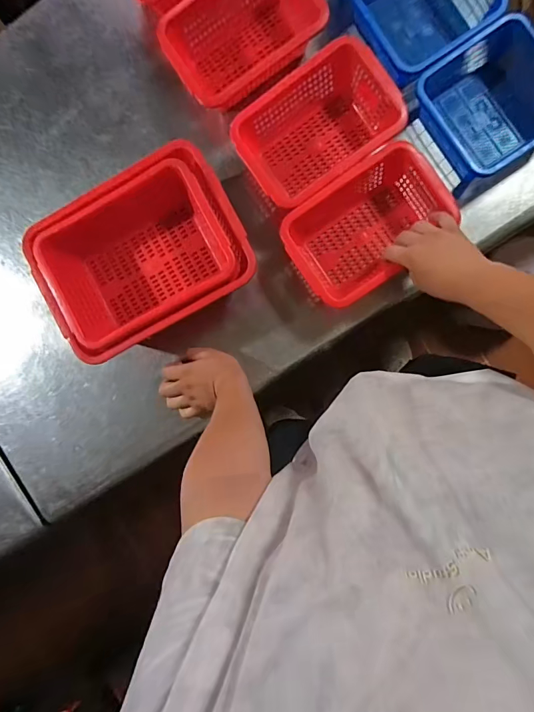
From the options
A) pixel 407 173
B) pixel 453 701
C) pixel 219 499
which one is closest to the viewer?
pixel 453 701

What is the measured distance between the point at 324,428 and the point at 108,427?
16.14 inches

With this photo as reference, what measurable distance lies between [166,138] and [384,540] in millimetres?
702

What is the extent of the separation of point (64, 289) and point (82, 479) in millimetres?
335

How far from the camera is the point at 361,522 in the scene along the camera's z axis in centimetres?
25.0

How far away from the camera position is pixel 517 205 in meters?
0.617

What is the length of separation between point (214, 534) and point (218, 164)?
0.579 meters

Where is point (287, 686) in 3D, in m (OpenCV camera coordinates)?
(0.009, 0.152, 0.179)

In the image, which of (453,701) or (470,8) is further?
(470,8)

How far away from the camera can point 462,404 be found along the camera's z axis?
353 millimetres

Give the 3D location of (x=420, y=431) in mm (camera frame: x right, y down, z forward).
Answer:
(127, 63, 324)

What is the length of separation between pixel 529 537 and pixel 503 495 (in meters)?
0.033

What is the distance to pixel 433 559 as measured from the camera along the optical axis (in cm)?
20.7

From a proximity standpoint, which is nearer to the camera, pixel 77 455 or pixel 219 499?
pixel 219 499

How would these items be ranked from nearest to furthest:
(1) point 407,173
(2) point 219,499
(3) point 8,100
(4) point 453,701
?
1. (4) point 453,701
2. (2) point 219,499
3. (1) point 407,173
4. (3) point 8,100

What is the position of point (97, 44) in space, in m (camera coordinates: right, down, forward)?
(-0.296, -0.544, 0.684)

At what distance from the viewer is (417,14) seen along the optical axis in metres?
0.626

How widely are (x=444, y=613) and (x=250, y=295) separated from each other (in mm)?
524

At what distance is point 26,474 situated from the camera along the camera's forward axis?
2.260 feet

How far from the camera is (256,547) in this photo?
29.9cm

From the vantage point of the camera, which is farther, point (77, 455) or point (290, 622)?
point (77, 455)

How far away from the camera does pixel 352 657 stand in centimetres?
17.4

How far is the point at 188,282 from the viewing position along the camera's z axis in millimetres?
642
